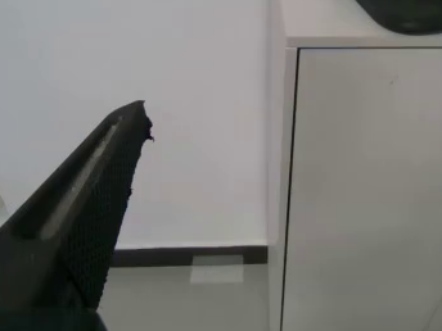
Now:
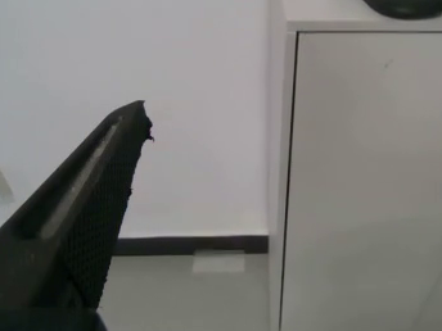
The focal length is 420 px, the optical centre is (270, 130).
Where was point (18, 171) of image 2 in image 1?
[10, 182]
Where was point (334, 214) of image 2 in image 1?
[336, 232]
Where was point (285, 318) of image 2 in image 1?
[286, 328]
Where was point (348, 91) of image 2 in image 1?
[352, 109]
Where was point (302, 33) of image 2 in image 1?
[303, 49]
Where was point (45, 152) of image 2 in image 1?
[38, 163]
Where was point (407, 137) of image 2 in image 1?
[413, 155]
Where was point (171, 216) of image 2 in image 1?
[168, 226]
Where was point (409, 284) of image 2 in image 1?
[412, 300]
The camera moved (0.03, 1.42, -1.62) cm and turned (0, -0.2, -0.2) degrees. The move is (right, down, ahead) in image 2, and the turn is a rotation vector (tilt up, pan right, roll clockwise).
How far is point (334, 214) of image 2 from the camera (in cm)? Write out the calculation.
Match in image 1: (336, 232)
Lens distortion: small
With the camera's turn undone = (336, 232) rotated by (0, 0.2, 0.2) degrees = (337, 232)
Parallax in y = 232 - 214 = 18 px
Pixels from centre = 232 - 130 = 102 px
Depth = (focal length · move down - pixels from centre · move ahead) / parallax = (420 · 1.42 - 102 · (-1.62)) / 18 = (596.4 - (-165.24)) / 18 = 761.64 / 18 = 42.3 cm
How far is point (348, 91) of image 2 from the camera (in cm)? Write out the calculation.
Match in image 1: (352, 109)
Lens distortion: small
With the camera's turn undone = (352, 109) rotated by (0, 0.2, 0.2) degrees = (354, 109)
Parallax in y = 109 - 91 = 18 px
Pixels from centre = 109 - 130 = -21 px
Depth = (focal length · move down - pixels from centre · move ahead) / parallax = (420 · 1.42 - (-21) · (-1.62)) / 18 = (596.4 - 34.02) / 18 = 562.38 / 18 = 31.2 cm
